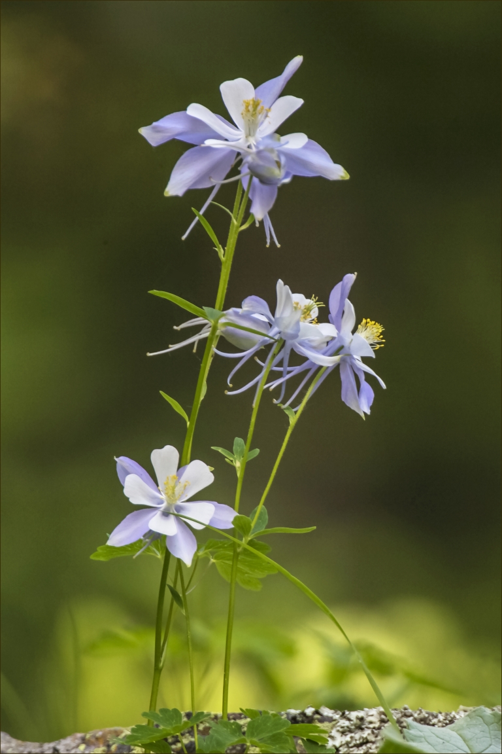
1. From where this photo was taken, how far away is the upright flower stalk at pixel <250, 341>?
about 11.5 inches
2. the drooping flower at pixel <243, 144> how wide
about 2.5 inches
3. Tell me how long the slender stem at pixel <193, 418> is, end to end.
about 6.7 inches
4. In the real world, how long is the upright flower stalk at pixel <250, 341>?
about 8.5 inches
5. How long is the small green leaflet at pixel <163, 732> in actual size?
about 1.1 inches
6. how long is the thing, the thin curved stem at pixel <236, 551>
about 4.7 inches
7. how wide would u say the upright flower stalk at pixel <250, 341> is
about 2.7 inches
